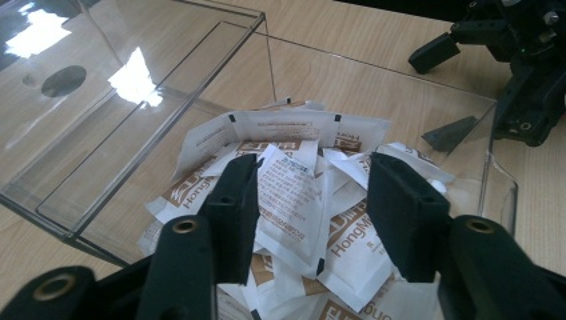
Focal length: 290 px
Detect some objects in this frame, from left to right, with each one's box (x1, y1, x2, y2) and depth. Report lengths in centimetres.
white paper packet: [137, 220, 163, 257], 17.6 cm
white paper packet: [146, 144, 234, 224], 17.4 cm
white paper packet: [172, 115, 240, 181], 18.1 cm
white paper packet: [202, 140, 318, 176], 18.3 cm
white paper packet: [228, 111, 340, 147], 19.0 cm
white paper packet: [240, 255, 312, 320], 14.3 cm
white paper packet: [255, 145, 330, 279], 14.2 cm
white paper packet: [272, 257, 328, 303], 13.7 cm
white paper packet: [280, 100, 326, 111], 19.0 cm
white paper packet: [318, 201, 394, 311], 13.7 cm
white paper packet: [334, 115, 391, 153], 19.1 cm
white paper packet: [359, 277, 438, 320], 13.3 cm

